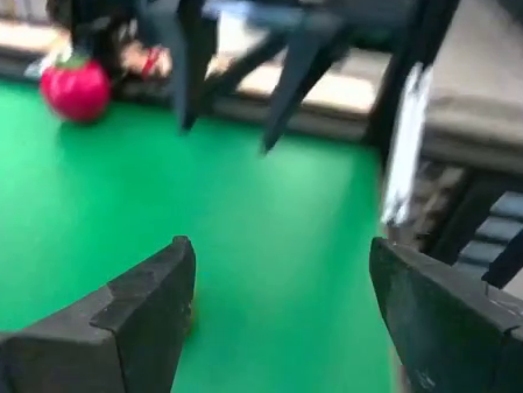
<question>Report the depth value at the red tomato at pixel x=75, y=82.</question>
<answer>About 40.4 cm.</answer>
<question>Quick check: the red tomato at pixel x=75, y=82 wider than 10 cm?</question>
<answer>No.</answer>
